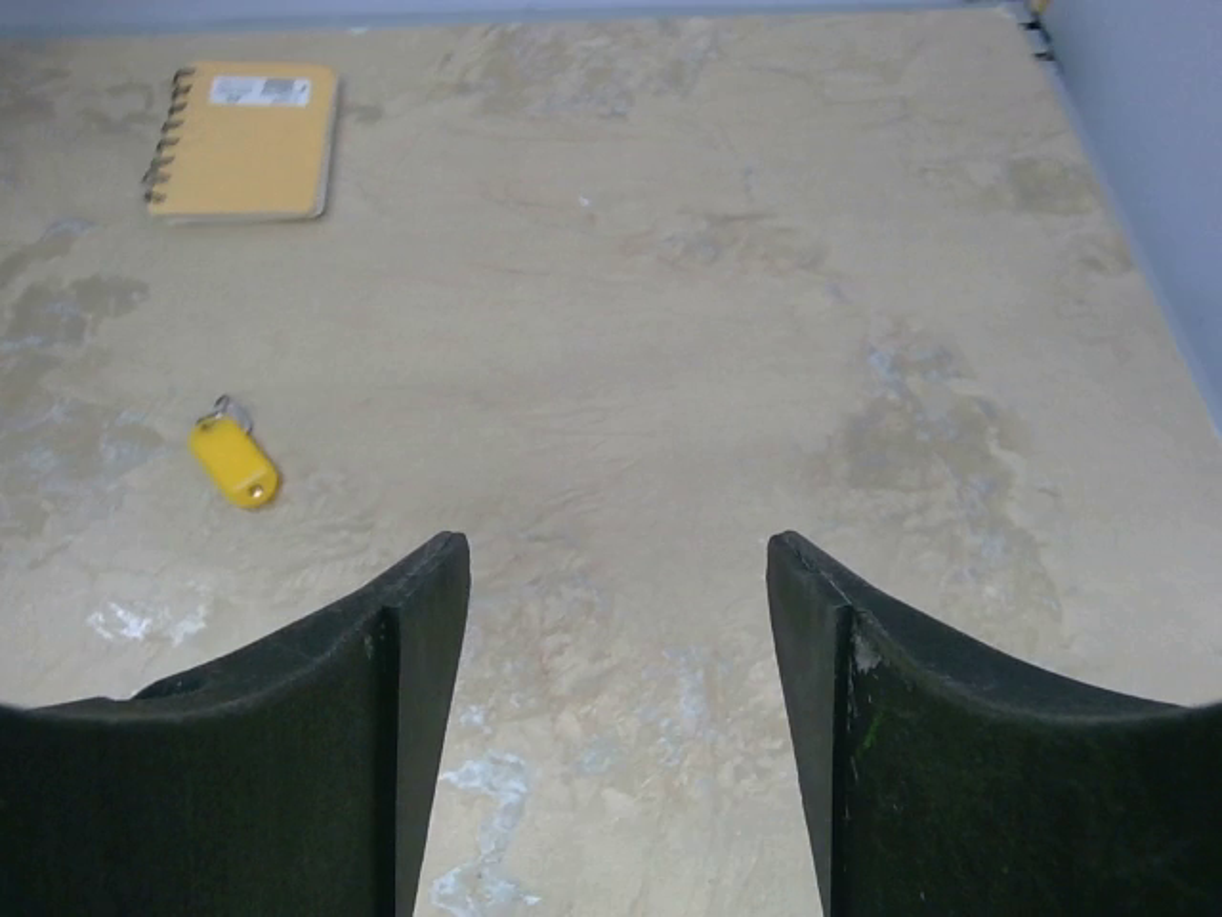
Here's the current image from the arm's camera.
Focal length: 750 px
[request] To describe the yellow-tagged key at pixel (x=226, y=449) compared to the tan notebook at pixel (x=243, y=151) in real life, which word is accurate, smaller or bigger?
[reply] Smaller
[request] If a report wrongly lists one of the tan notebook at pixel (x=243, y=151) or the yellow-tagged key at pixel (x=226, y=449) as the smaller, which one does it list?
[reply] The tan notebook
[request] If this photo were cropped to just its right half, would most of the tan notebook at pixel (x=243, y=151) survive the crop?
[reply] No
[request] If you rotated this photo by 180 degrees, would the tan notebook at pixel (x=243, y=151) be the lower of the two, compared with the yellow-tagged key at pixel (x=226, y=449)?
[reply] Yes
